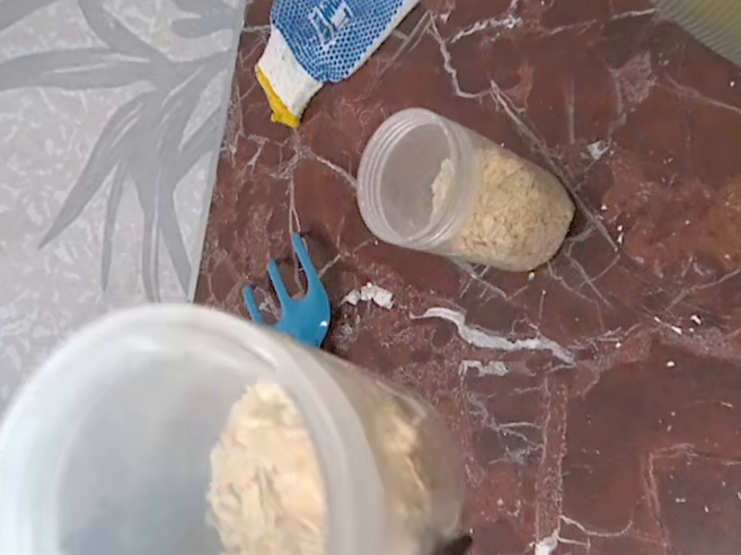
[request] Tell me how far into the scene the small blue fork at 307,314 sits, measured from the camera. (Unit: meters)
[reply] Its depth is about 0.571 meters.
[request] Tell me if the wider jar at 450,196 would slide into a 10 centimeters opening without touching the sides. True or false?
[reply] True.
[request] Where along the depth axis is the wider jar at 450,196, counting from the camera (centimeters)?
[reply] The depth is 36.5 centimeters.
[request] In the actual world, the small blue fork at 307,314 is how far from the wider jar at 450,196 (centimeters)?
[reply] About 23.0 centimeters apart.
